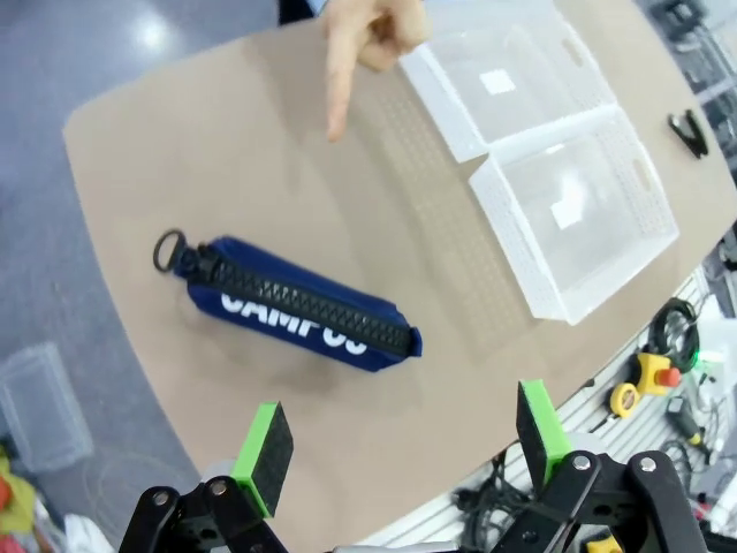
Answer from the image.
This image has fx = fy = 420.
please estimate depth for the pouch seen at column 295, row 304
~12.7 inches
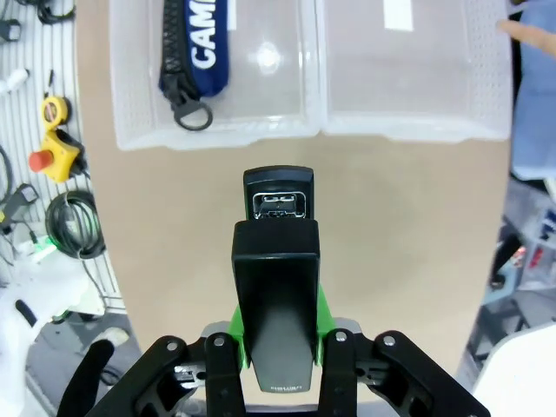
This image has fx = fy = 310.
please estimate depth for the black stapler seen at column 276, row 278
~3.7 inches
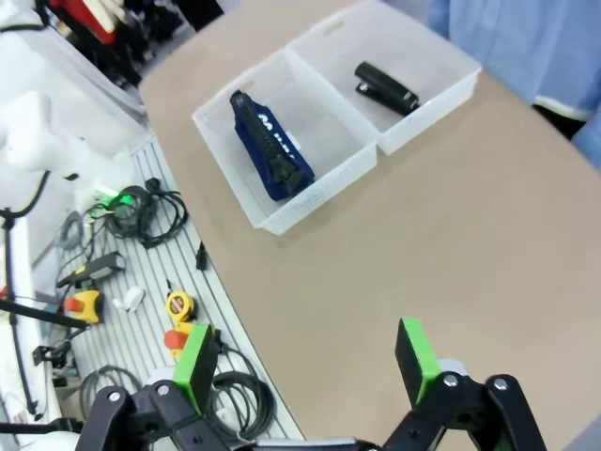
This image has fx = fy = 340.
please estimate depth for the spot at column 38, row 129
~23.3 inches
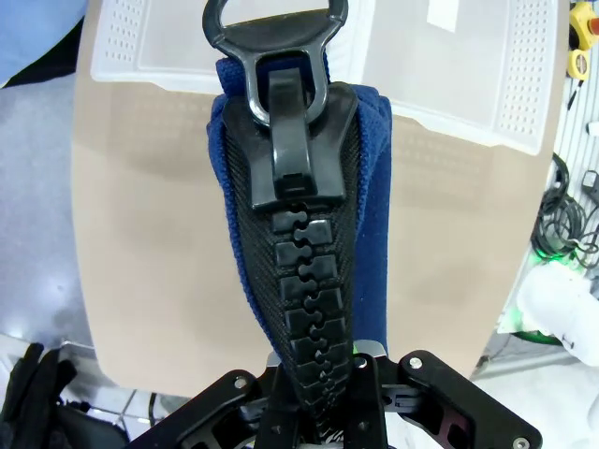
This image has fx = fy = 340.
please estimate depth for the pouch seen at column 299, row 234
~2.9 inches
